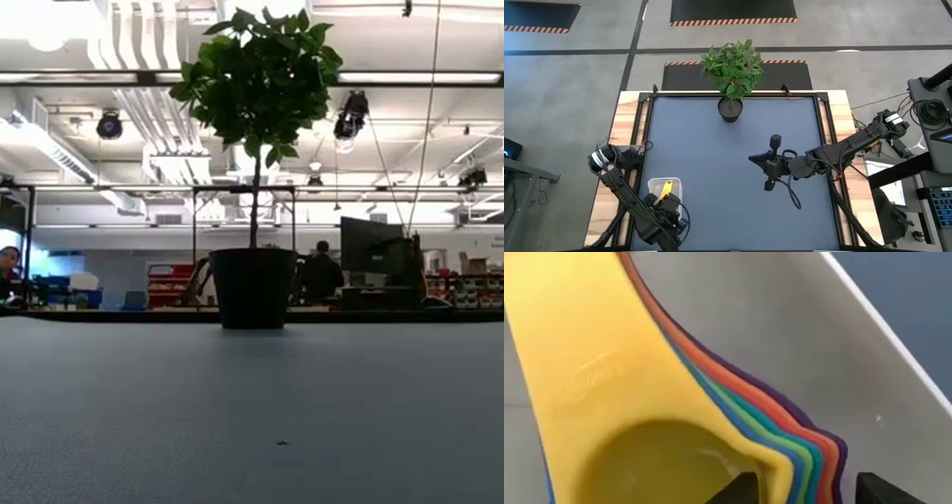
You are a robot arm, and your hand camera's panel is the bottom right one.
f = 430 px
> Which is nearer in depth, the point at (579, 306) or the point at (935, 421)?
The point at (579, 306)
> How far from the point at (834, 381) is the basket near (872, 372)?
0.6 inches
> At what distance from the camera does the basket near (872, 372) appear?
6.8 inches
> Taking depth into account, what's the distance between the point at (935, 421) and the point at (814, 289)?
2.9 inches
